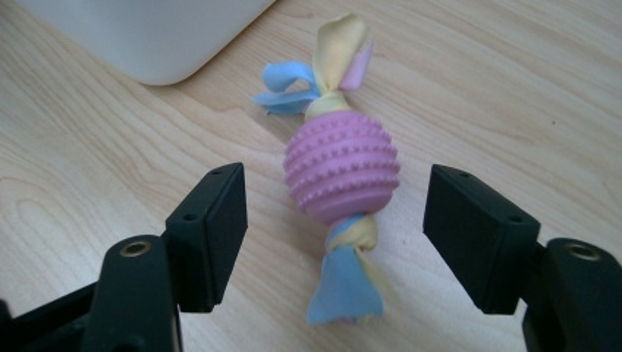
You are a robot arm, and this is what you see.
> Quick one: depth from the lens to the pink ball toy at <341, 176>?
0.135 m.
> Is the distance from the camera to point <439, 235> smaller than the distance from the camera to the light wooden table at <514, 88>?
Yes.
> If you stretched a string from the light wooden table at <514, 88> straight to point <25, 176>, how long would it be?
0.318 m.
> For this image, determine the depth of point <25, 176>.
0.190 m.
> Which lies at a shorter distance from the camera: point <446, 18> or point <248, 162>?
Point <248, 162>.
